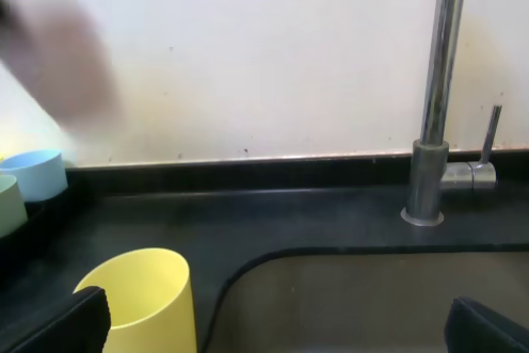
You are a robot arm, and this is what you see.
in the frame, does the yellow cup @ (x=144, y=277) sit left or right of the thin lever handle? Left
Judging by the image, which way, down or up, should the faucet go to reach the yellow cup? Down
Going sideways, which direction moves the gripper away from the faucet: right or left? Left
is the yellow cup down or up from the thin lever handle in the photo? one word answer Down
